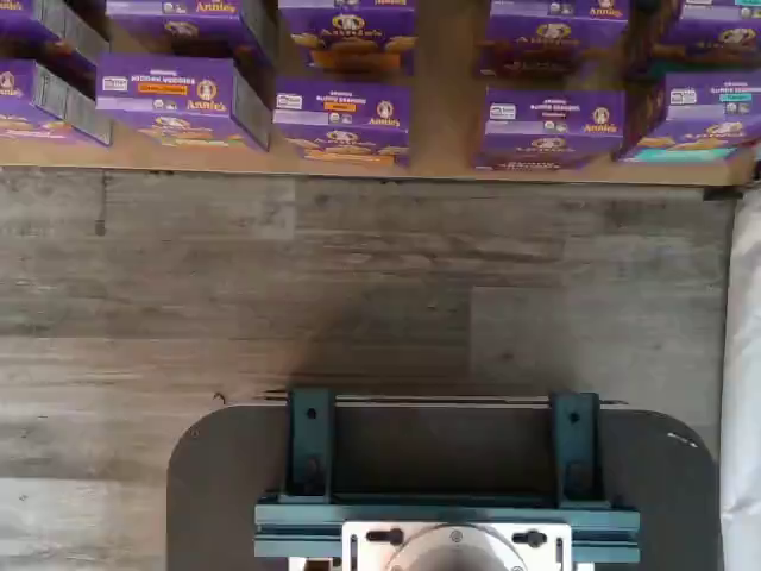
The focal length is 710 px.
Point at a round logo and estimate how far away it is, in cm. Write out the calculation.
Pixel: (347, 23)
Opposite edges: (333, 23), (364, 23)
Apparent size = 364 - 333 = 31 px
Actual size ≈ 3.3 cm
Depth = focal length * actual size / apparent size = 710 * 3.3 / 31 = 75.6 cm
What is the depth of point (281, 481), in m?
0.617
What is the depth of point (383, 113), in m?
0.727
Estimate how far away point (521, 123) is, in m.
0.722
